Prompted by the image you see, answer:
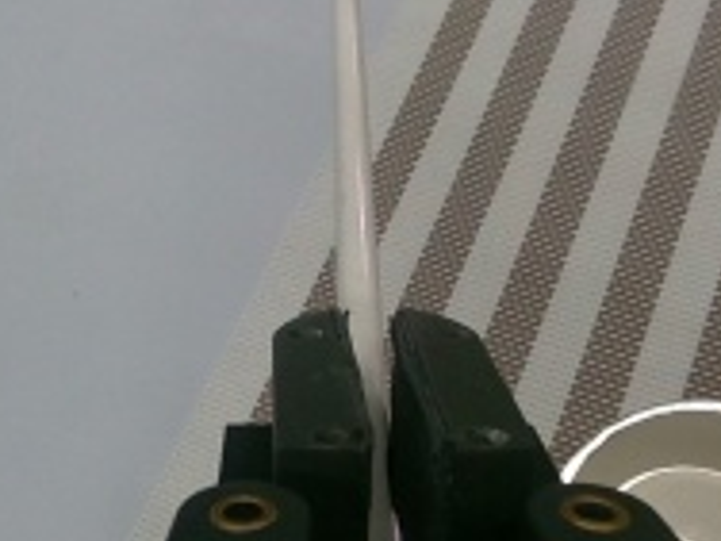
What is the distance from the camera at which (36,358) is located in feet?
0.72

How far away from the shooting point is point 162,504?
194 millimetres

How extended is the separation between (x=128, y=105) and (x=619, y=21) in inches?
5.66

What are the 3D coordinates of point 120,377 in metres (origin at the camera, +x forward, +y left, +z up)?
(0.212, 0.063, -0.028)

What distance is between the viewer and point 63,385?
0.700ft

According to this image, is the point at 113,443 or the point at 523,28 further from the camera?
the point at 523,28

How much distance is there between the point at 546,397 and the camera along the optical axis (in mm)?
192

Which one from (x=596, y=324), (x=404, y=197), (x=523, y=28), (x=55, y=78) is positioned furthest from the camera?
(x=55, y=78)

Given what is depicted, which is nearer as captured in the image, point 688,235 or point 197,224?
point 688,235

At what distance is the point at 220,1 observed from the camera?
0.27m

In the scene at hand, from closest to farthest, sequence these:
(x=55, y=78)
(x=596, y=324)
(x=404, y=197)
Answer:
(x=596, y=324), (x=404, y=197), (x=55, y=78)

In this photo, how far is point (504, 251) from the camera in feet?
0.69

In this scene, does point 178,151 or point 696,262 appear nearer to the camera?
point 696,262

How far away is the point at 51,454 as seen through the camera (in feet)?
0.67

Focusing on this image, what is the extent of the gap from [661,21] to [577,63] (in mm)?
25

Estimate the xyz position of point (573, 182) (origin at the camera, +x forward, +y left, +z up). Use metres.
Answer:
(0.217, -0.053, 0.022)

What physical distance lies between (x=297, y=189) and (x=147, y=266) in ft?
0.15

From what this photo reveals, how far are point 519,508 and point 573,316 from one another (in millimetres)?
131

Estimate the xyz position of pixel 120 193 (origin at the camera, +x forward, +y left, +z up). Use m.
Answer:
(0.240, 0.070, 0.022)

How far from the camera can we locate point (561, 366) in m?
0.20

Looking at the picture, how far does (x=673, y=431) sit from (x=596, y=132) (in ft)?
0.28

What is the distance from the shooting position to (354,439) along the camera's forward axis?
0.08 meters

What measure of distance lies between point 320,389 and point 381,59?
176 millimetres
